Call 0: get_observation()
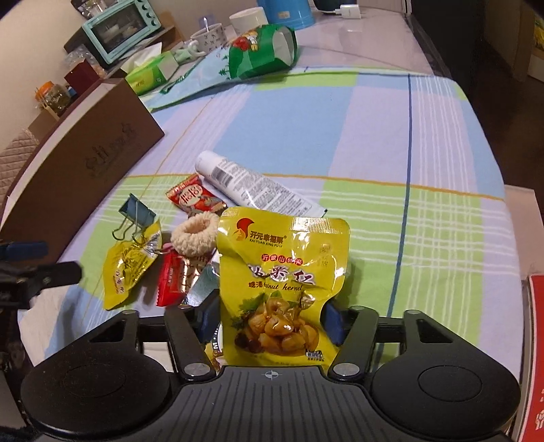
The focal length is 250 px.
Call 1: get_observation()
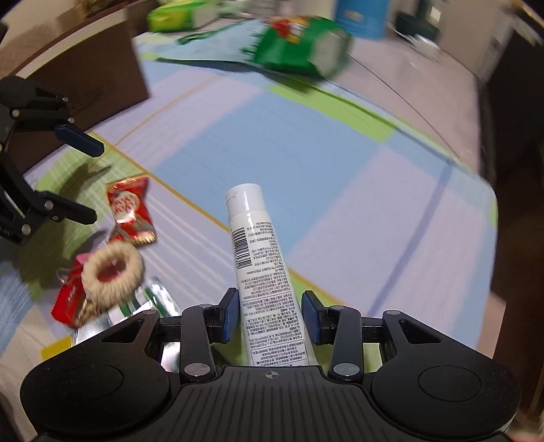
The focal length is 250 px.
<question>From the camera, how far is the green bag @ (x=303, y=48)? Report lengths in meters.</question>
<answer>0.229 metres.</answer>
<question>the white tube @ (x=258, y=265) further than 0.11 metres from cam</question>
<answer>Yes.</answer>
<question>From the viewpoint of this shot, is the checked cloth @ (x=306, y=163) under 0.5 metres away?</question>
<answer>Yes.</answer>
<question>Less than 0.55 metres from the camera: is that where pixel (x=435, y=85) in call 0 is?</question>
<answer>Yes.</answer>
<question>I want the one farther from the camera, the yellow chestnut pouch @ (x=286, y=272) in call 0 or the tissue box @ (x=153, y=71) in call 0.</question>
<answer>The tissue box.</answer>
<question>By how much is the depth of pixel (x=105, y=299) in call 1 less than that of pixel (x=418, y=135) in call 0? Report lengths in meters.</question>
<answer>0.082 metres.</answer>
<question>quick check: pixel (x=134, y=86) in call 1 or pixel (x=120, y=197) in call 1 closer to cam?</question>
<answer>Pixel (x=120, y=197) in call 1.</answer>
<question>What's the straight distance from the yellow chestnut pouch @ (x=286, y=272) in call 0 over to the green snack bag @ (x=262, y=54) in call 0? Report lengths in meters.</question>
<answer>0.337 metres.</answer>
